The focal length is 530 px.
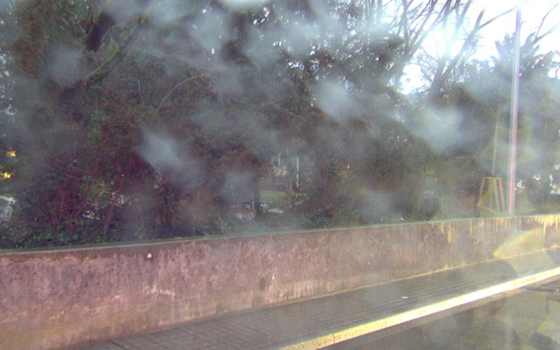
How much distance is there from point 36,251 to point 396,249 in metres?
5.15

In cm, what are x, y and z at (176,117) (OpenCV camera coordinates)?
(-151, -81, 766)

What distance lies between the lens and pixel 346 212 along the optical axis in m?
9.65

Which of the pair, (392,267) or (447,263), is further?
(447,263)

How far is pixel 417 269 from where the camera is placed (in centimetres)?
886

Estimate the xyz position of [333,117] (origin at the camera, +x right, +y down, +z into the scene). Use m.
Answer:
(0.85, -0.91, 9.07)

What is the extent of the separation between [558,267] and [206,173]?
7.32 meters

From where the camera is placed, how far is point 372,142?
10319mm

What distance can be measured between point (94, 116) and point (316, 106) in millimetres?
3972

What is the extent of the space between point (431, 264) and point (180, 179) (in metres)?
4.62

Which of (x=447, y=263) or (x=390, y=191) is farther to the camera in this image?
(x=390, y=191)

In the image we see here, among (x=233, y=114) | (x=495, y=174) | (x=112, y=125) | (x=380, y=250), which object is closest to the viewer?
(x=112, y=125)

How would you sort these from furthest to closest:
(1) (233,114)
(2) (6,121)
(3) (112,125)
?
(1) (233,114) → (3) (112,125) → (2) (6,121)

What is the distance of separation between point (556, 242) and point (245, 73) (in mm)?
9155

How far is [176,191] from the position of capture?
671 centimetres

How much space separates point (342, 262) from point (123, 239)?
2880mm

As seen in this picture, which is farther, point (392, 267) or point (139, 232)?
point (392, 267)

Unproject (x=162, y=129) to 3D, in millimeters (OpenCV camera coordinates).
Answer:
(-1655, -621, 7358)

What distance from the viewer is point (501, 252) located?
1147 cm

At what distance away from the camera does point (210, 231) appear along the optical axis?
7.15 meters

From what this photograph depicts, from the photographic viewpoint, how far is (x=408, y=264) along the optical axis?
8.62 m

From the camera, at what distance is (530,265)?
10.7 m

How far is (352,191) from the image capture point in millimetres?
9867
